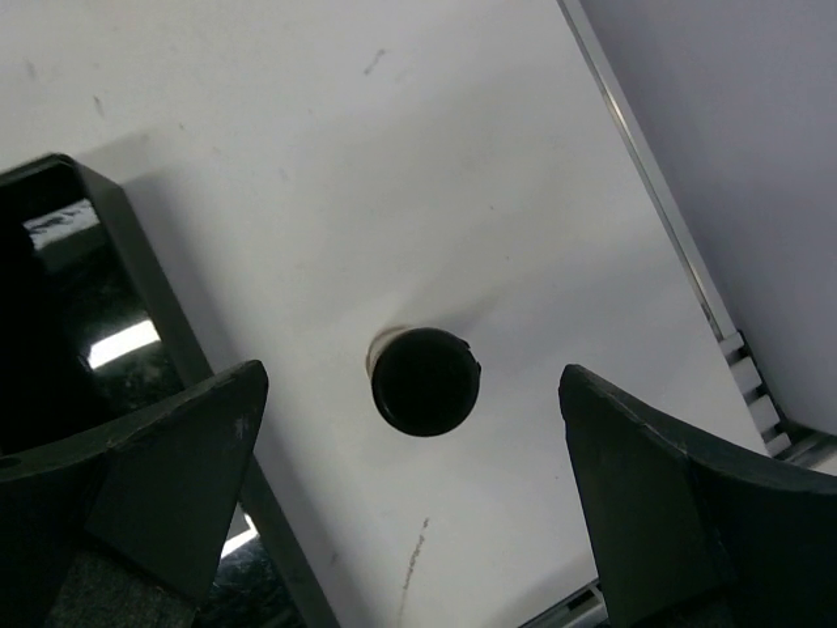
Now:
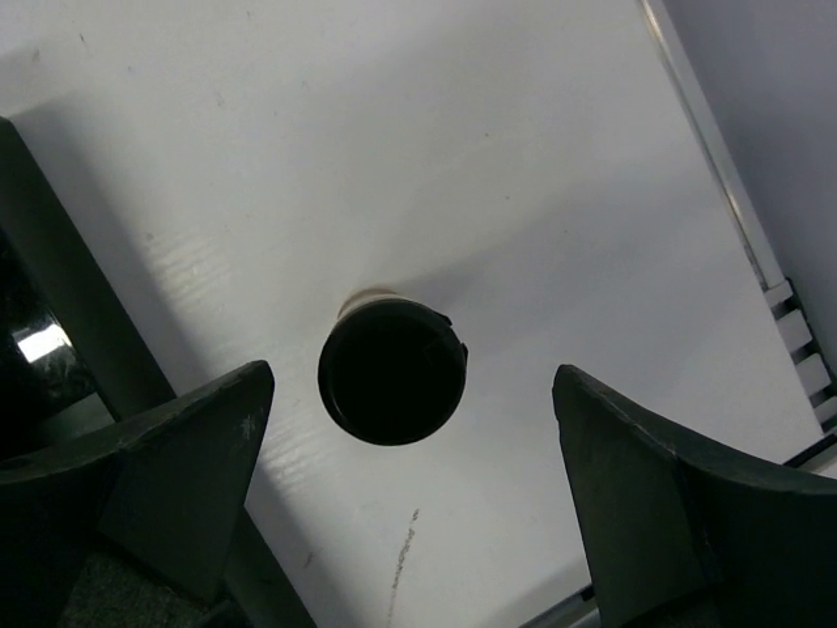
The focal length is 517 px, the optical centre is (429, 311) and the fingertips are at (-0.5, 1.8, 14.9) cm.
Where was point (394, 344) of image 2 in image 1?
[429, 359]
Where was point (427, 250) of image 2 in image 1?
[443, 298]
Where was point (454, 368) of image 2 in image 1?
[470, 380]
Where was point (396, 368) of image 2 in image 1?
[430, 377]
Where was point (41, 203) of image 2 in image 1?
[143, 252]
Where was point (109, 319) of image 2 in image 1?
[188, 344]
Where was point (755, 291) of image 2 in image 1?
[711, 340]
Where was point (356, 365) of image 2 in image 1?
[402, 373]
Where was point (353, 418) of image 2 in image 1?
[396, 411]
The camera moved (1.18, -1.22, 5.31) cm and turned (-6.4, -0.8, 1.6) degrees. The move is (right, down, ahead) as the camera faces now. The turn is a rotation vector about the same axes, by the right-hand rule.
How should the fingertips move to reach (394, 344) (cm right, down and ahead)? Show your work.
In image 1: (429, 359)
Lens distortion: small
Without the rotation = (429, 359) rotated by (6.4, 0.8, -1.6) degrees = (437, 301)
Disparity in x = 437 − 394 = 43 px
Pixels from centre = 437 − 429 = 8 px
Depth = (focal length × move right − pixels from centre × move ahead) ÷ disparity = (517 × 1.18 − 8 × 5.31) ÷ 43 = (610.06 − 42.48) ÷ 43 = 567.58 ÷ 43 = 13.2 cm
Right of the camera = (x − centre x) × depth ÷ focal length = (394 − 429) × 13.2 ÷ 517 = -0.9 cm
Down from the camera = (y − centre y) × depth ÷ focal length = (344 − 311) × 13.2 ÷ 517 = 0.8 cm
Offset = (right, down, depth) − fingertips = (-0.9, 0.8, 13.2) − (-0.5, 1.8, 14.9) = (-0.4, -1.0, -1.7) cm
Is that point where the fingertips would close? no
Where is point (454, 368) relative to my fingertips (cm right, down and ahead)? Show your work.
In image 1: (470, 380)
Lens distortion: small
Without the rotation = (470, 380) rotated by (6.4, 0.8, -1.6) degrees = (478, 321)
Disparity in y = 321 − 368 = -47 px
Pixels from centre = 321 − 311 = 10 px
Depth = (focal length × move down − pixels from centre × move ahead) ÷ disparity = (517 × (-1.22) − 10 × 5.31) ÷ (-47) = (-630.74 − 53.1) ÷ (-47) = -683.84 ÷ (-47) = 14.5 cm
Right of the camera = (x − centre x) × depth ÷ focal length = (454 − 429) × 14.5 ÷ 517 = 0.7 cm
Down from the camera = (y − centre y) × depth ÷ focal length = (368 − 311) × 14.5 ÷ 517 = 1.6 cm
Offset = (right, down, depth) − fingertips = (0.7, 1.6, 14.5) − (-0.5, 1.8, 14.9) = (1.2, -0.2, -0.4) cm
Is that point where the fingertips would close? yes
